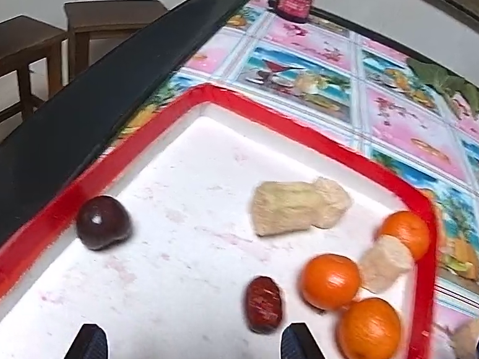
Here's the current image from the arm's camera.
Which way the red date moves to reach the dark fruit at 104,220, left or right in the image: left.
The way the red date must go, vertically in the frame, to land at the dark fruit at 104,220 is up.
